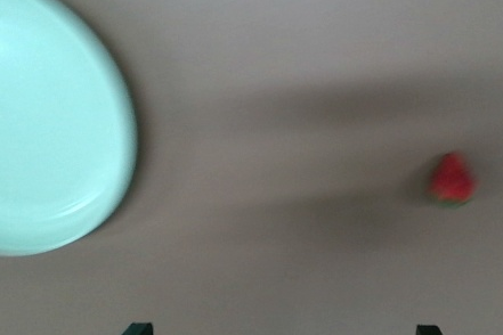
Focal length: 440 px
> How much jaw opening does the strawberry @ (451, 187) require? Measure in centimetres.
3.1 cm.
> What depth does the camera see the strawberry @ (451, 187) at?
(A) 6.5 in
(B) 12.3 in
(B) 12.3 in
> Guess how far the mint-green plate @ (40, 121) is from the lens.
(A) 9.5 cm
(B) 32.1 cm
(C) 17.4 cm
(B) 32.1 cm
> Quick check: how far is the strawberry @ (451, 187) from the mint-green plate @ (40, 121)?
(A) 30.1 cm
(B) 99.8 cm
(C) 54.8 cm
(A) 30.1 cm
